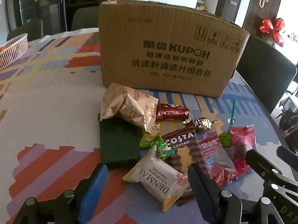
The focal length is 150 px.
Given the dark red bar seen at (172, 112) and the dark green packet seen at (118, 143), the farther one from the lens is the dark red bar.
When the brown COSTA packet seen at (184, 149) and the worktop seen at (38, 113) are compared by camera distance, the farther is the worktop.
